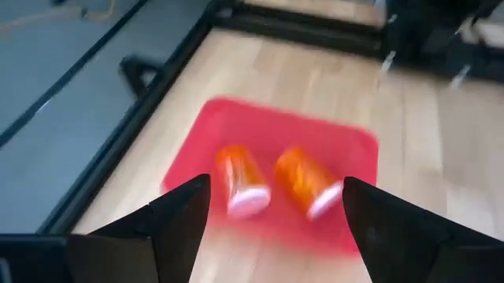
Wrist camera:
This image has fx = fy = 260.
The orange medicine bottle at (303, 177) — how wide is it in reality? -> 4.3 cm
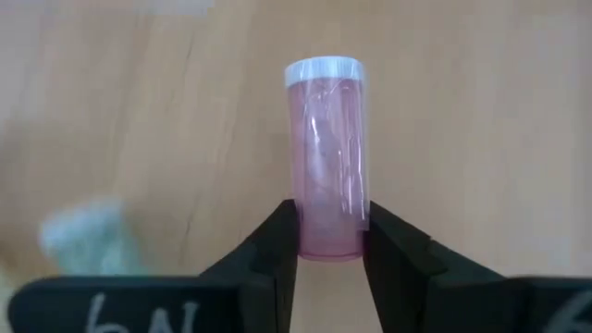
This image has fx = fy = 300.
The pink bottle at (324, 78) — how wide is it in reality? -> 2.3 cm
